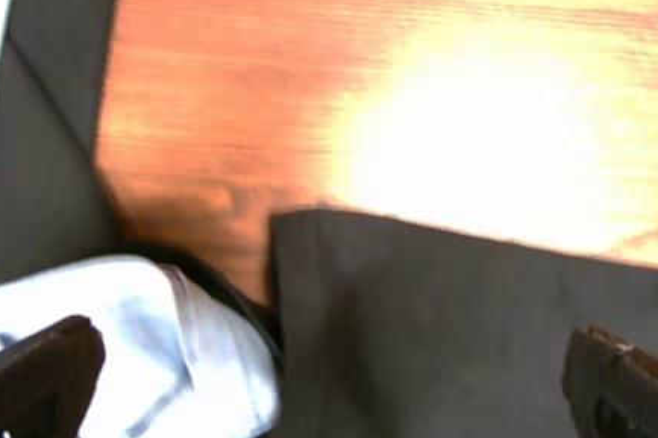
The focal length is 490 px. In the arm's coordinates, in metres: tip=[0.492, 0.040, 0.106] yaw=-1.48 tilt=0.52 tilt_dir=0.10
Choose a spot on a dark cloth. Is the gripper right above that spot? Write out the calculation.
Dark cloth: pixel (431, 314)
Going straight down, the gripper lands at: (332, 268)
Error right in the image ≈ 0.041 m
Error up in the image ≈ -0.019 m
Image right, in the arm's axes = (cos(yaw), sin(yaw)) = (cos(-1.48), sin(-1.48)) = (0.091, -0.996)
Image up, in the arm's axes = (-sin(yaw), cos(yaw)) = (0.996, 0.091)
Move = error right · image right + error up · image up = 0.041 · (0.091, -0.996) + (-0.019) · (0.996, 0.091) = (-0.015, -0.043) m
Target = tip + move = (0.492, 0.040) + (-0.015, -0.043) = (0.477, -0.003) m
Distance to move = √((-0.015)² + (-0.043)²) = 0.046 m
Lined up (within 0.02 m)? 0.046 ≥ 0.02, so no
